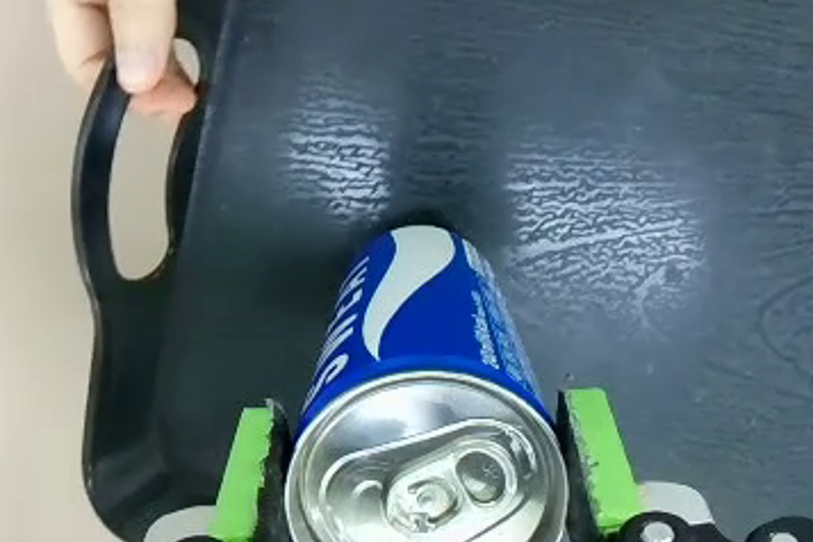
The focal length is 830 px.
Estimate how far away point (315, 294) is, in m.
0.304
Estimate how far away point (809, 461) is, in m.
0.295
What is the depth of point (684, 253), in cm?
28.9
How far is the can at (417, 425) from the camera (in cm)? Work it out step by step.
True span ≈ 4.4 cm
Edges: (289, 469), (535, 386)
Apparent span = √((535 − 289)² + (469 − 386)²) = 260 px
Depth = focal length × true span / apparent span = 830 × 4.4 / 260 = 14.0 cm
